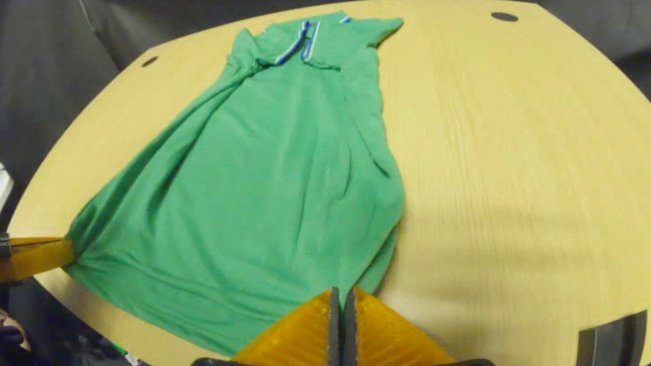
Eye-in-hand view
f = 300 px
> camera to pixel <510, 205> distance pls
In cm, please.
The camera is 19cm from pixel <510, 205>.
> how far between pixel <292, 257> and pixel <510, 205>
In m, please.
Best guess: 0.17m.
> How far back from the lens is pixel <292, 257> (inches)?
It's about 8in away.
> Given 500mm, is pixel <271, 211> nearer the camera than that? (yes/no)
Yes.
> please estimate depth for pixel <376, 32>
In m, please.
That's 0.39m.
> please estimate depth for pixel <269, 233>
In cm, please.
22cm, roughly.
